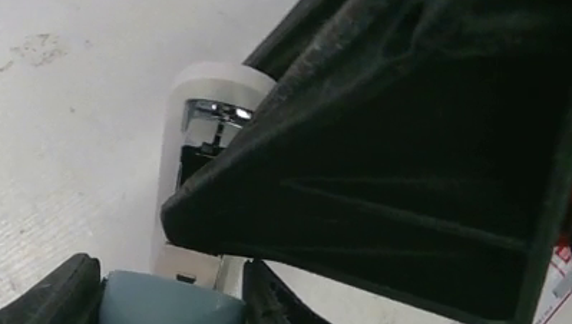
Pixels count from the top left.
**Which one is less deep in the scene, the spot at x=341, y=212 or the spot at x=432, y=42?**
the spot at x=432, y=42

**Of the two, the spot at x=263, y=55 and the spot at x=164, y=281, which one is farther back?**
the spot at x=263, y=55

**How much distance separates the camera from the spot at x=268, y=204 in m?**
~0.133 m

